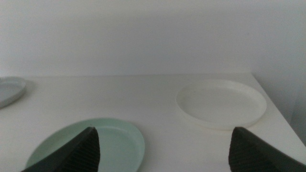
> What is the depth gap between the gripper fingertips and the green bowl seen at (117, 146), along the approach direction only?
22.3 cm
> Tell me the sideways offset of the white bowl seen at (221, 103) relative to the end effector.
right: 14.8 cm
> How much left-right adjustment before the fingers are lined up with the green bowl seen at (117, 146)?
left: 7.0 cm
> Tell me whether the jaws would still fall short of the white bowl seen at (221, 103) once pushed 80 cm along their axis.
nope
